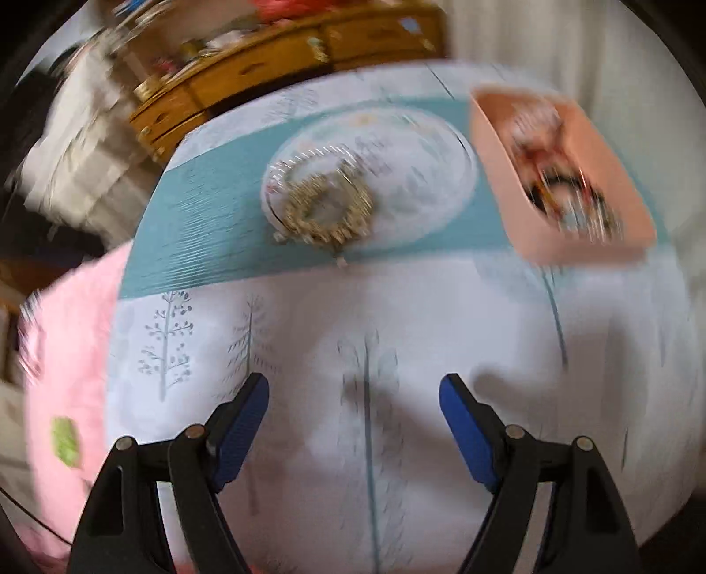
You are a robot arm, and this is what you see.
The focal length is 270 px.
1. Which is farther out, the plate at (419,185) or point (483,438)?
the plate at (419,185)
2. Which would the camera see as farther away: point (476,362) or point (401,163)?
point (401,163)
3. how far away is point (351,111) from the camera in this shot
Roughly is fine. Write numbers in words.
twenty-six centimetres
